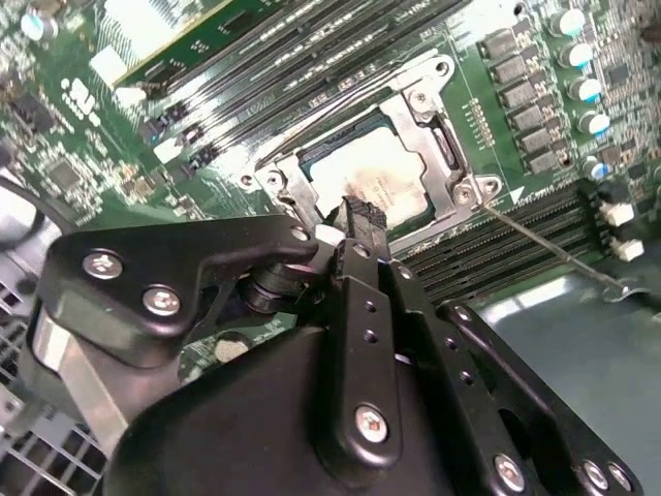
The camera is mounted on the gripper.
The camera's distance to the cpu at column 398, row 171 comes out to 17.3 centimetres.
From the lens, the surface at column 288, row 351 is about 7.7 centimetres away.
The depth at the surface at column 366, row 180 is 17.5 centimetres.
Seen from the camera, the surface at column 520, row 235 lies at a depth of 19.1 centimetres.
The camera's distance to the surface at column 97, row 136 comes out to 17.9 centimetres.
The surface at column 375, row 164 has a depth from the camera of 17.2 centimetres.
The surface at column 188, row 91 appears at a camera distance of 16.5 centimetres.
